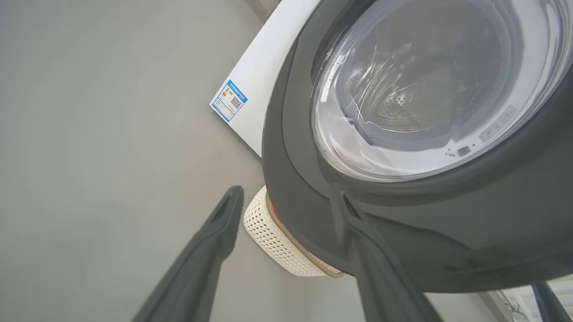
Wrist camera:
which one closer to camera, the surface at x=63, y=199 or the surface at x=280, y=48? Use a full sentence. Between the surface at x=280, y=48 and the surface at x=63, y=199, the nearer to the camera turns out to be the surface at x=63, y=199.
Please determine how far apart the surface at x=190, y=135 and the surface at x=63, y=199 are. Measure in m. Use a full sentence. A straight line from the surface at x=190, y=135 to the surface at x=63, y=199 would be 0.281 meters long.
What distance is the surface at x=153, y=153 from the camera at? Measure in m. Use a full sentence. The surface at x=153, y=153 sits 0.482 meters from the camera.
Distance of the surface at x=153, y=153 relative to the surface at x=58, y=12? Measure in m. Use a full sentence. The estimated distance from the surface at x=153, y=153 to the surface at x=58, y=12 is 0.417 meters.
